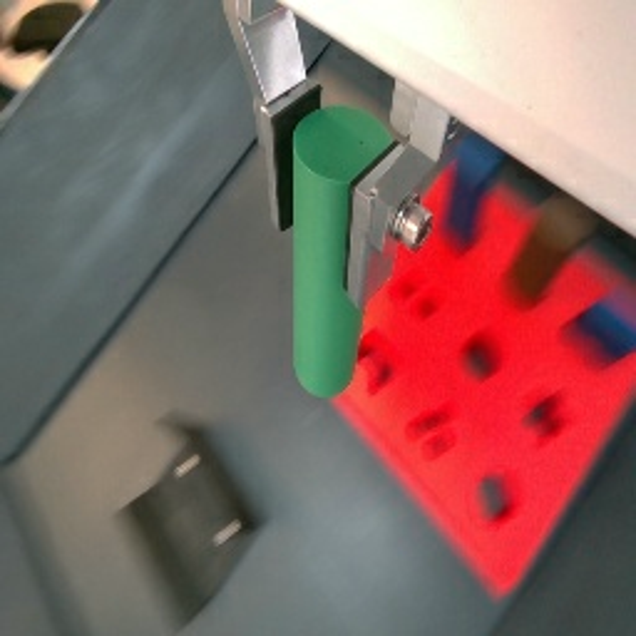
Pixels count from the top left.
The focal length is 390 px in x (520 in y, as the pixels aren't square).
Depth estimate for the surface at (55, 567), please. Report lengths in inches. 18.4 in
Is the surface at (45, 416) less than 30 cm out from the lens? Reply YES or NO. NO
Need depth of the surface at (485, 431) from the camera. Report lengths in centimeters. 35.0 cm
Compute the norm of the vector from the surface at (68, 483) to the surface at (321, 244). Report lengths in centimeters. 50.6 cm
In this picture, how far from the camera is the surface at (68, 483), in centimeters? 49.0 cm
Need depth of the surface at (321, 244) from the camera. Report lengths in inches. 5.3 in
